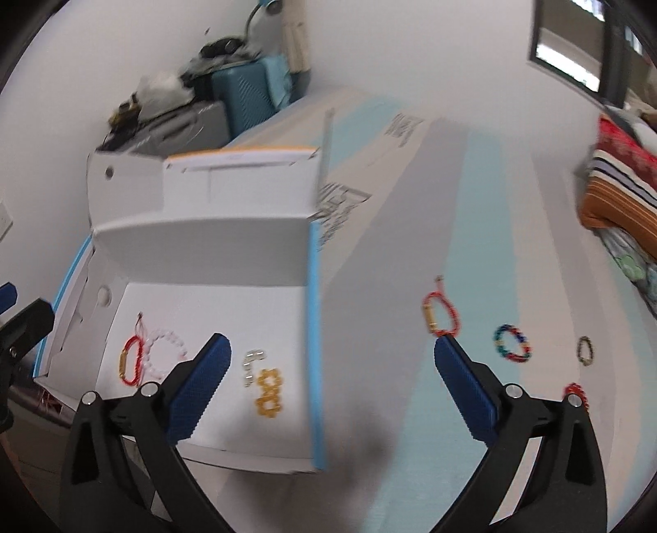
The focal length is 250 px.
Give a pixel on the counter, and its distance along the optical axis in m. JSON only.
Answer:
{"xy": [411, 246], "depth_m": 0.417}

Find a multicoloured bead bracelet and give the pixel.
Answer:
(511, 343)

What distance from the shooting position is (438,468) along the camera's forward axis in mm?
194

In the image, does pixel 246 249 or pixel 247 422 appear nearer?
pixel 247 422

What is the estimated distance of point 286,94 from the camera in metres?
0.925

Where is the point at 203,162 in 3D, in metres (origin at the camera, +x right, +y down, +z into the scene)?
(-0.269, -0.212, 0.433)

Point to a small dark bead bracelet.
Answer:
[585, 351]

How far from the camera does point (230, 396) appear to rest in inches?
9.49

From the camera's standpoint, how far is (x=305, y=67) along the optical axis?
0.875 meters

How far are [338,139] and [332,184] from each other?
271mm

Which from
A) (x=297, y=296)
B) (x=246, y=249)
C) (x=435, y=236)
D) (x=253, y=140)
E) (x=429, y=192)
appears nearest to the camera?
(x=246, y=249)

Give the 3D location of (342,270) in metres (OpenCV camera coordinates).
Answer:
(0.010, 0.005, 0.374)

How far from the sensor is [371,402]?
0.250 m

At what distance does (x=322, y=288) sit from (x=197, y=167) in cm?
36.4

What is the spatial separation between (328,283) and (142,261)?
0.282m

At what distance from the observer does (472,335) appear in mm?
304

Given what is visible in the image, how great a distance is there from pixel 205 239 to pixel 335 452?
0.925ft

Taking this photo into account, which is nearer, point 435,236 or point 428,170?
point 435,236

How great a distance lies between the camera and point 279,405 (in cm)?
24.1

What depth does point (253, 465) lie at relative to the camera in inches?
5.21
